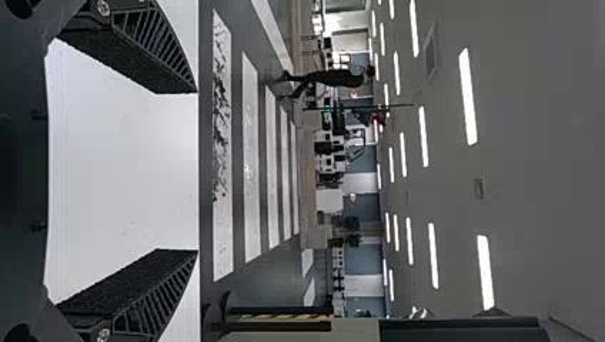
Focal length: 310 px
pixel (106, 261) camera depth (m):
0.40
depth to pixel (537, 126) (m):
2.66
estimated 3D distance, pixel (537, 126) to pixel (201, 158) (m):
2.82
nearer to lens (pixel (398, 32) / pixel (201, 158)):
pixel (201, 158)
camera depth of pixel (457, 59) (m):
4.43
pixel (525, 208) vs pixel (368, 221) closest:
pixel (525, 208)
